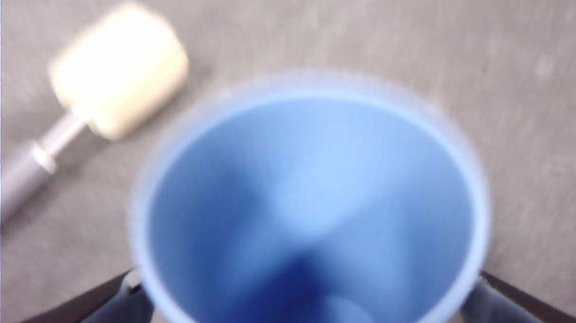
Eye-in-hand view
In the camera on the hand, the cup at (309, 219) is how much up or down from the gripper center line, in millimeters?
4 millimetres up.

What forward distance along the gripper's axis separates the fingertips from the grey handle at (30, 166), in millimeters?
110 millimetres.

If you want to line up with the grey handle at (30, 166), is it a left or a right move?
Left.

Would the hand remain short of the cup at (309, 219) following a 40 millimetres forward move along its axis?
Nope.

